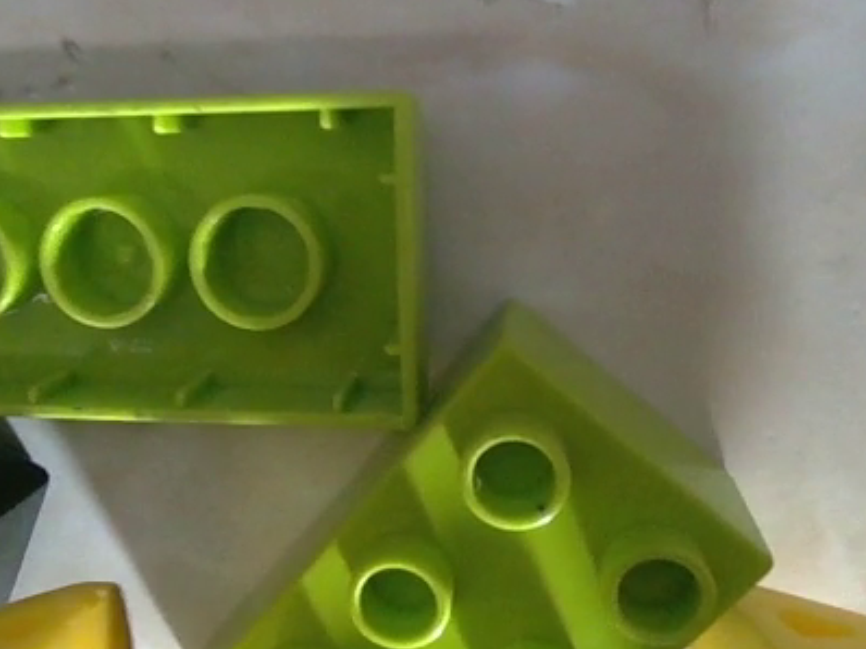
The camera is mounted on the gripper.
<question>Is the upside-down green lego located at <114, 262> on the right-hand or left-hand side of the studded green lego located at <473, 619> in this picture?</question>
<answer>left</answer>
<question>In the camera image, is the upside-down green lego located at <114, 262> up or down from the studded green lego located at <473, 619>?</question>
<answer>up</answer>
